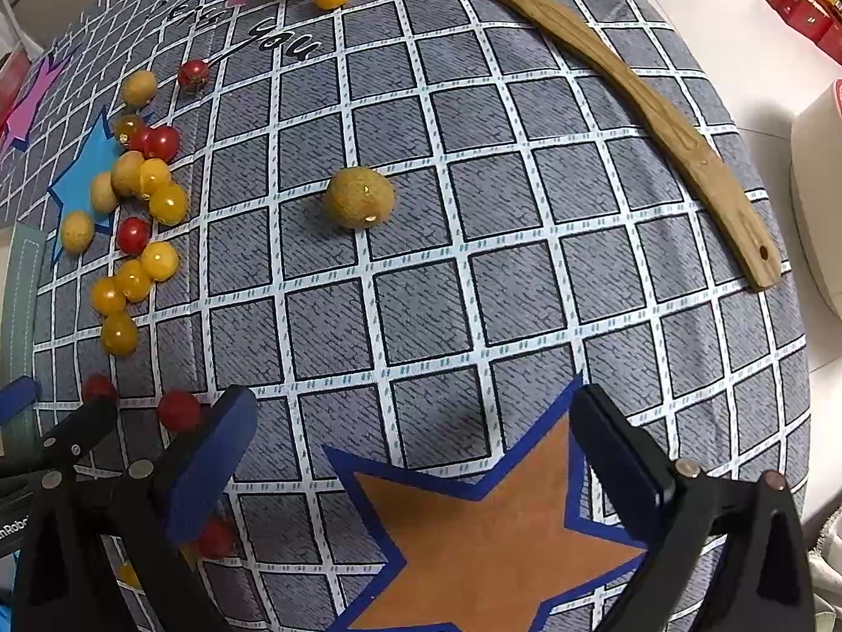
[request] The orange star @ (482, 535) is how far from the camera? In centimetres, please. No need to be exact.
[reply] The orange star @ (482, 535) sits about 12 cm away.
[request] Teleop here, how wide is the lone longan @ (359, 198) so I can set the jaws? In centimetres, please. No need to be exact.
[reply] Somewhere near 3 cm.
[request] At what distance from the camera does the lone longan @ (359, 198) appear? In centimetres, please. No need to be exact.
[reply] About 14 cm from the camera.
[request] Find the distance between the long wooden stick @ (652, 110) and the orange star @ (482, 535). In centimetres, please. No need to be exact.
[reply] Roughly 21 cm in a straight line.
